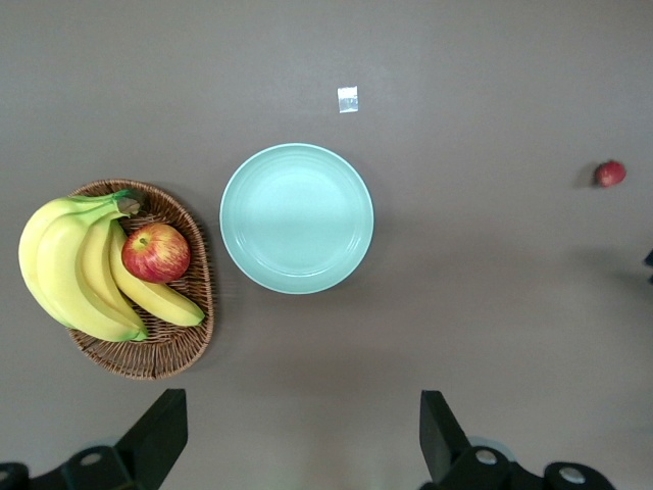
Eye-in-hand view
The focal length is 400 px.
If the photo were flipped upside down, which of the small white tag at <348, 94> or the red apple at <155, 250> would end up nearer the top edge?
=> the red apple
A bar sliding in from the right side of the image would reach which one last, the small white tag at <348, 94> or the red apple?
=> the red apple
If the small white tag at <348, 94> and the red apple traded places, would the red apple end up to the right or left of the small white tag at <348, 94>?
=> right
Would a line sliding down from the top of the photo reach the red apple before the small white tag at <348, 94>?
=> no
